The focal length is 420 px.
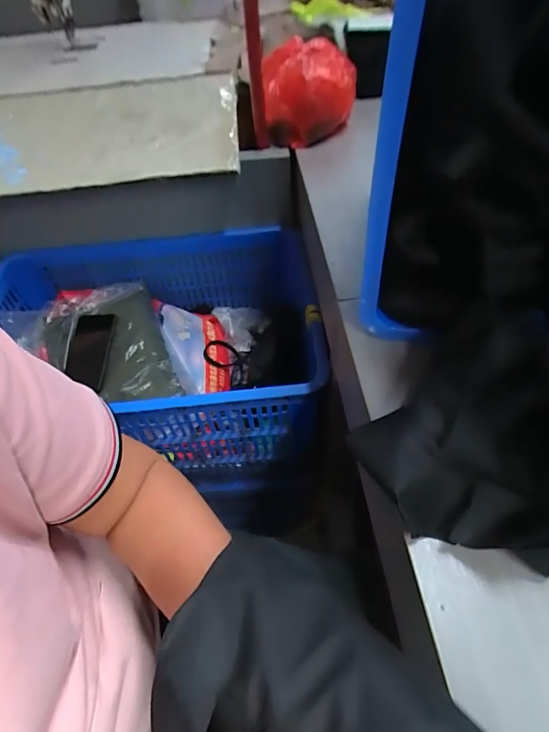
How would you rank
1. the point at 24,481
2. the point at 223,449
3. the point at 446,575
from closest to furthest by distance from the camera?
1. the point at 24,481
2. the point at 446,575
3. the point at 223,449

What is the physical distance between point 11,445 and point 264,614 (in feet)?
0.524

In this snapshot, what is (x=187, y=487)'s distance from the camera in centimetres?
34.2

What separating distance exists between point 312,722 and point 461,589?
175mm

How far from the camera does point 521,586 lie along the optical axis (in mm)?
310

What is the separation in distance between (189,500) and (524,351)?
11.13 inches

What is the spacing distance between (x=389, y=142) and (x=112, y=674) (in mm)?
428

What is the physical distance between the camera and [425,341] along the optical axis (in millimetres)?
432

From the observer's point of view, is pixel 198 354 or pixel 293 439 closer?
pixel 293 439

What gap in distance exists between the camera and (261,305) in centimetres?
93.2

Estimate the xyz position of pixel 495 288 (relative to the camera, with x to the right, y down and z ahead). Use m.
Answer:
(0.183, -0.064, 0.351)

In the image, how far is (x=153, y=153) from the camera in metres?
0.733

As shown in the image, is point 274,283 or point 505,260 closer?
point 505,260

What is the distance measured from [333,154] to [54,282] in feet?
2.009

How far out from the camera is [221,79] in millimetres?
894

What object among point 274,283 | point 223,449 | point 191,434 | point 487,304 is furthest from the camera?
point 274,283

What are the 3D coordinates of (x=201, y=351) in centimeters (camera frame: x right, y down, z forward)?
(-15.1, -3.0, 87.7)

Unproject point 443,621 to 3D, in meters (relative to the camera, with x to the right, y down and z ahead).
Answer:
(0.119, 0.180, 0.299)

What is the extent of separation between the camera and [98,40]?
1.102 meters

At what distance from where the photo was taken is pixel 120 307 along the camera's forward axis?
0.836 metres

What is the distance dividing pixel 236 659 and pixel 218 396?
40.0 cm

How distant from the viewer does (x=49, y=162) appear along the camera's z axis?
0.867 metres

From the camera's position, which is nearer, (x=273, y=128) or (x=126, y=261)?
(x=273, y=128)
